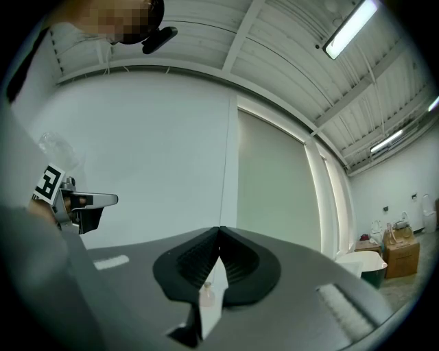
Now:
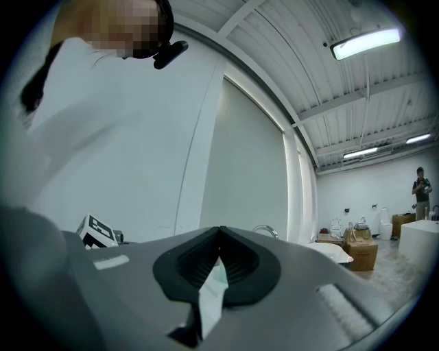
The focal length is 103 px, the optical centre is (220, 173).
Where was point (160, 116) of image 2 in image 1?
[199, 167]
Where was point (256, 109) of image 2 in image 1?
[272, 129]
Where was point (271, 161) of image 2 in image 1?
[295, 177]
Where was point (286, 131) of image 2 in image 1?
[306, 141]
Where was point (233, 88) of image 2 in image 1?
[248, 116]
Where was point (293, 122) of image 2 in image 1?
[311, 131]
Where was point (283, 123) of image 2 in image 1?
[302, 135]
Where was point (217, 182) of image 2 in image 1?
[246, 206]
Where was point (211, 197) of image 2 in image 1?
[243, 220]
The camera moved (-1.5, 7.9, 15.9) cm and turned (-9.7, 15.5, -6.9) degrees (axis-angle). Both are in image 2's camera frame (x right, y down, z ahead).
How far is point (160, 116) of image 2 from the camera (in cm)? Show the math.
Same point in image 1: (199, 167)
Lens distortion: too large to triangulate
Depth by eye ≈ 35.6 cm
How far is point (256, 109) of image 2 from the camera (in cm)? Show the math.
Same point in image 1: (272, 129)
Lens distortion: too large to triangulate
Depth by eye ≈ 128.6 cm
